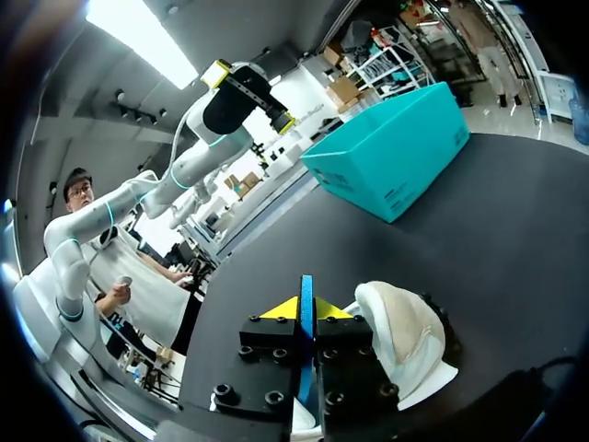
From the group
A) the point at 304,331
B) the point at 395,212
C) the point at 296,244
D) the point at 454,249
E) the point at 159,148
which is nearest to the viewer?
the point at 304,331

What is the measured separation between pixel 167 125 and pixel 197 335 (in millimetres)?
4567

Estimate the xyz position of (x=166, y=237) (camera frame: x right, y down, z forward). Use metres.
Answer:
(-3.974, 0.289, 4.383)

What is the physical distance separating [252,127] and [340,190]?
14.672ft

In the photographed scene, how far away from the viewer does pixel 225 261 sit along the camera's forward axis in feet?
2.805

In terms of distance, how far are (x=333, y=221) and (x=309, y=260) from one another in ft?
0.363

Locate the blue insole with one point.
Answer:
(304,368)

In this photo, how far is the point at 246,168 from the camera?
4.247 m

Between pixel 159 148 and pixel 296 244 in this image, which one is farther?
pixel 159 148

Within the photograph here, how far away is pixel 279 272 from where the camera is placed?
1.433 ft

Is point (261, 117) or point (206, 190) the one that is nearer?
point (206, 190)

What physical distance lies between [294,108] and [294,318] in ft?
16.298

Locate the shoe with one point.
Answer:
(405, 337)

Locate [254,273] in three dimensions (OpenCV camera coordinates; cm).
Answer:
(-15.2, 13.3, 53.1)

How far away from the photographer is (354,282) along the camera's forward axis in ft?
0.865

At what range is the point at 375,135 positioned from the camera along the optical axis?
0.787ft

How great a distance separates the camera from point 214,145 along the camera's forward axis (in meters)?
0.395

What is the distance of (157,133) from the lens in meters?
2.556

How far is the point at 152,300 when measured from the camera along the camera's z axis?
0.698 meters
